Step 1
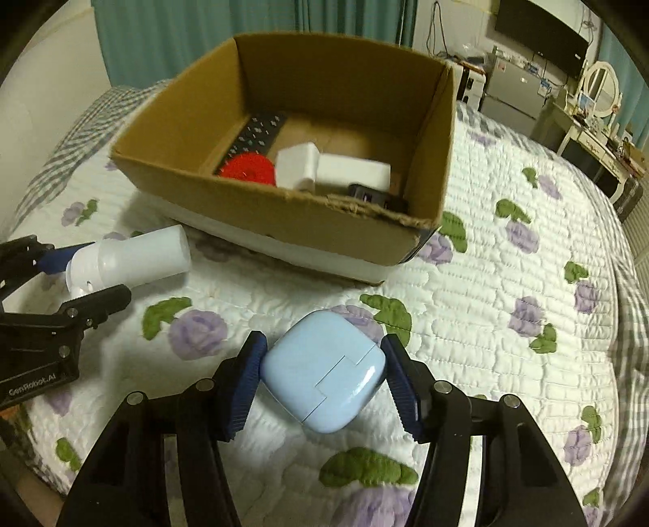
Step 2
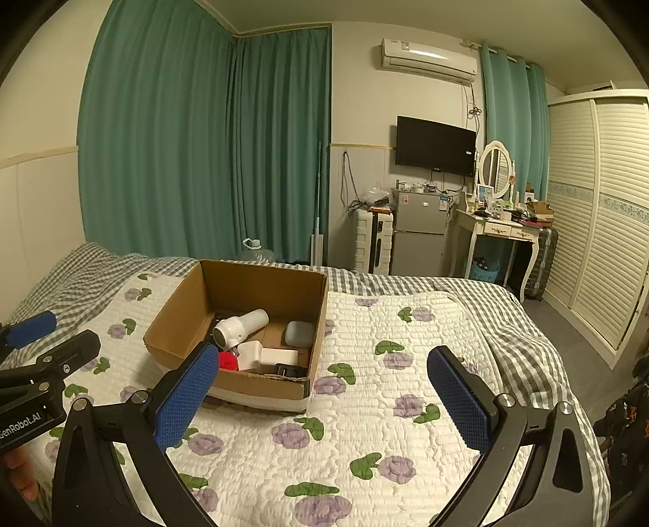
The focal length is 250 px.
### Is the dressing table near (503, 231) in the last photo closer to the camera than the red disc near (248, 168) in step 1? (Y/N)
N

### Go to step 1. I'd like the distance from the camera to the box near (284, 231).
approx. 131 millimeters

